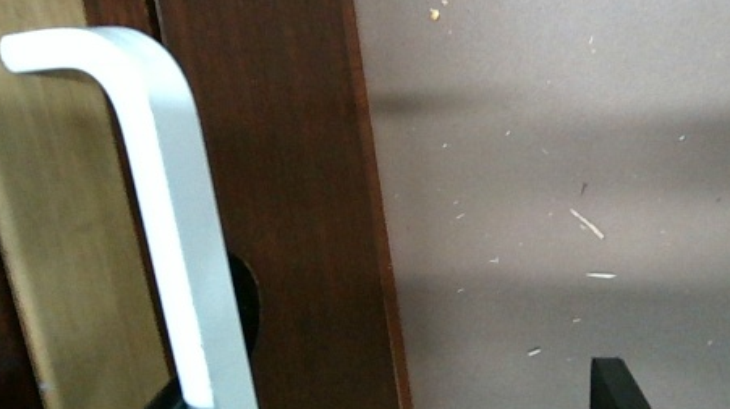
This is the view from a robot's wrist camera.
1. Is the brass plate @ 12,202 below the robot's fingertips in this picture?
No.
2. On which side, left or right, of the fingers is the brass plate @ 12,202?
Left.
